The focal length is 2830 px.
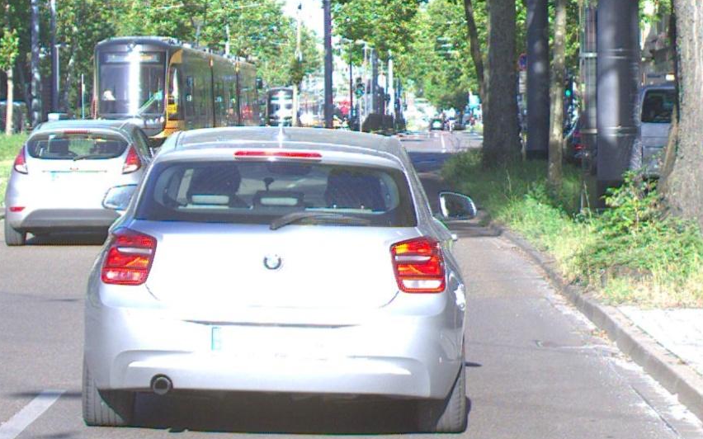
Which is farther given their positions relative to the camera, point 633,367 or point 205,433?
point 633,367

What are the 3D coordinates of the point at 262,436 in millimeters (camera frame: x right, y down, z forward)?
(-397, 963, 12666)

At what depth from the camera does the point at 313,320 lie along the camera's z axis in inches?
470

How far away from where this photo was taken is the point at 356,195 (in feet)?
40.5

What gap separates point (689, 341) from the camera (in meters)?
17.1

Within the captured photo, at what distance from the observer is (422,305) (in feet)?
39.5

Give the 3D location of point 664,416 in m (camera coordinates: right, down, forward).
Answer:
(1.54, 0.96, 13.96)

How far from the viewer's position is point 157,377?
39.9 feet

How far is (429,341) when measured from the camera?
1202cm

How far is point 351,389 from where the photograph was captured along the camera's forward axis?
39.4ft

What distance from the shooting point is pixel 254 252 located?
12.1 meters

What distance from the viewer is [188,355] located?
1199cm

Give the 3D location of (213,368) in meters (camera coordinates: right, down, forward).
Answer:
(-0.59, 0.63, 12.02)

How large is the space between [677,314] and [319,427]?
278 inches

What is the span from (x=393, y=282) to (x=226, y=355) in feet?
2.75

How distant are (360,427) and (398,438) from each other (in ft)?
1.38

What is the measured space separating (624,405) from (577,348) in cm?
369

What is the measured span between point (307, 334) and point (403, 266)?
0.51 m

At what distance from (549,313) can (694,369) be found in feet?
18.2
